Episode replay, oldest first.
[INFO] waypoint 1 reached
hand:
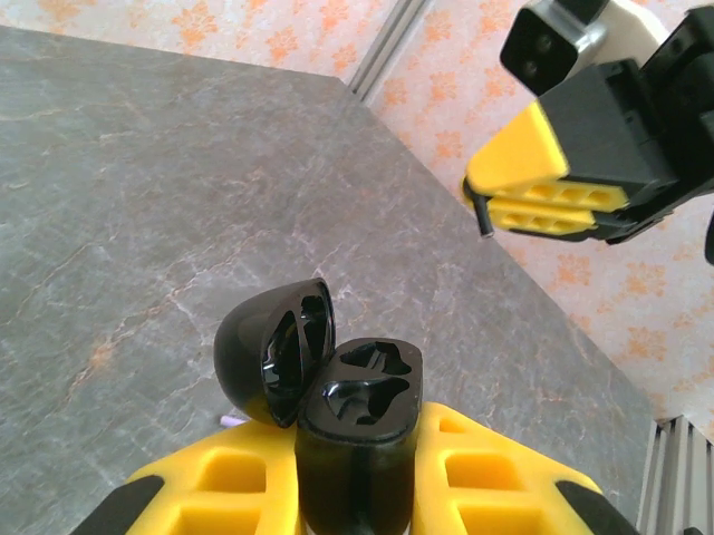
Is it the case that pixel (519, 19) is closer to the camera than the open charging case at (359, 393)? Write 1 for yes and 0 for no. 0
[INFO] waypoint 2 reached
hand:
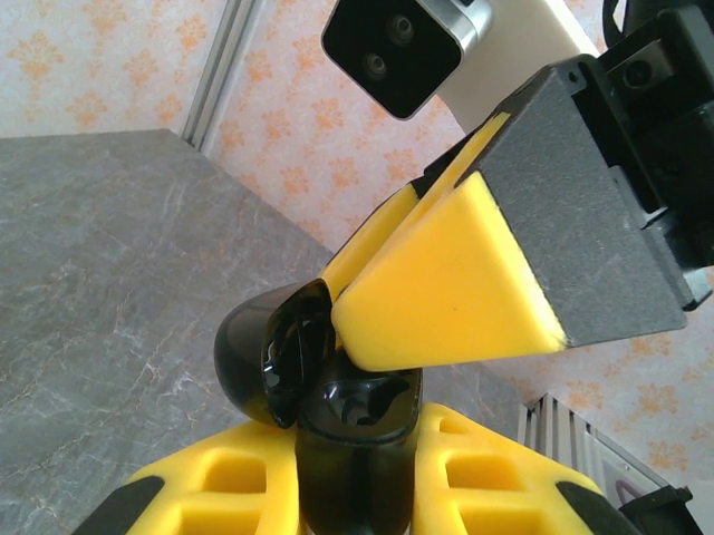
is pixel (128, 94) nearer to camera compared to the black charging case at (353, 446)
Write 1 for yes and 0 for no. 0
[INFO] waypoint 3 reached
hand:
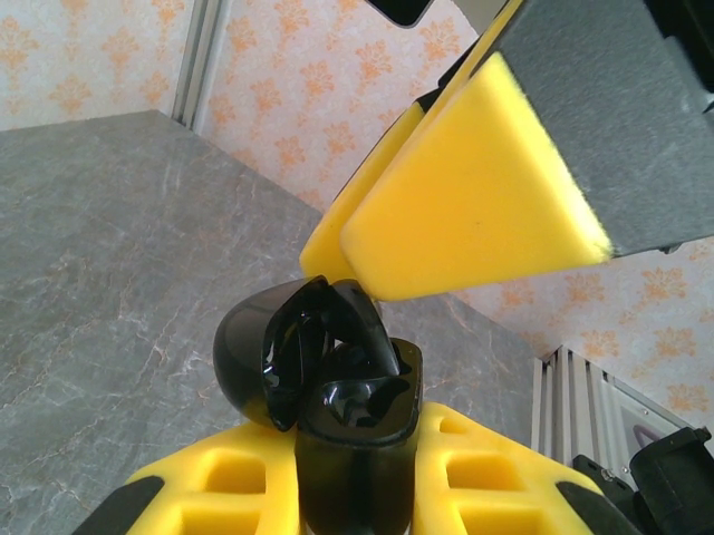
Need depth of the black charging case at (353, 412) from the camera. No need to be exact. 79 millimeters
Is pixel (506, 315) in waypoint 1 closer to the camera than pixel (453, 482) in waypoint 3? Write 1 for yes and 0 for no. 0
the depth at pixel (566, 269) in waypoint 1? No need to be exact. 668 millimeters
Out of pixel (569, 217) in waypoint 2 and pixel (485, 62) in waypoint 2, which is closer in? pixel (569, 217) in waypoint 2
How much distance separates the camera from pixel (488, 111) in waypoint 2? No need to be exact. 155 millimeters
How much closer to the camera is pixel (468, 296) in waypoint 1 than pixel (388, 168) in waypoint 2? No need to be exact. 155 millimeters
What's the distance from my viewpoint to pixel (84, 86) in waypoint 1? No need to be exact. 401 millimeters
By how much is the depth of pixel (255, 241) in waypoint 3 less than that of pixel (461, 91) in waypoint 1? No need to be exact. 158 millimeters
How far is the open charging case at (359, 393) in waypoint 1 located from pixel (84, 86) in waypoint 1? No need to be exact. 446 millimeters
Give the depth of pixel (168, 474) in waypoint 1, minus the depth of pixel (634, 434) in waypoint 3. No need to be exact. -503 millimeters
